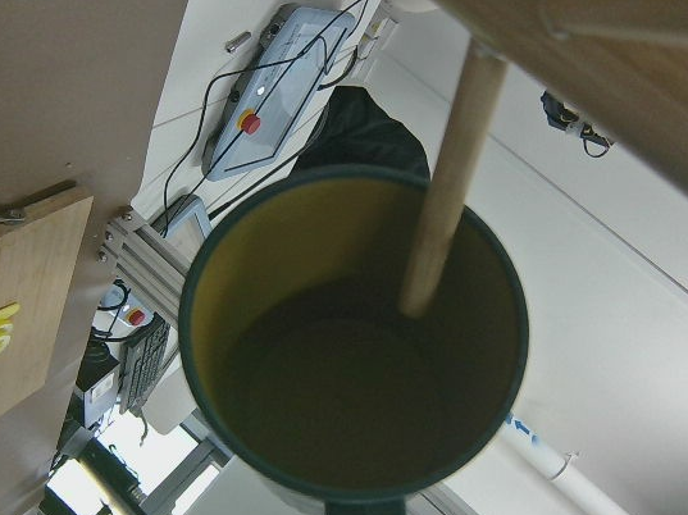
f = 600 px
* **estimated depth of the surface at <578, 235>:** 2415 millimeters
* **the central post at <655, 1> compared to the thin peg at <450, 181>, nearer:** the central post
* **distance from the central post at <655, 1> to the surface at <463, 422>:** 114 millimeters
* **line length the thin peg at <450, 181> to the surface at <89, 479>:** 1176 millimeters
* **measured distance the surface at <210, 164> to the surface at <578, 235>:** 1907 millimeters
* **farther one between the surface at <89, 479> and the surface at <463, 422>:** the surface at <89, 479>
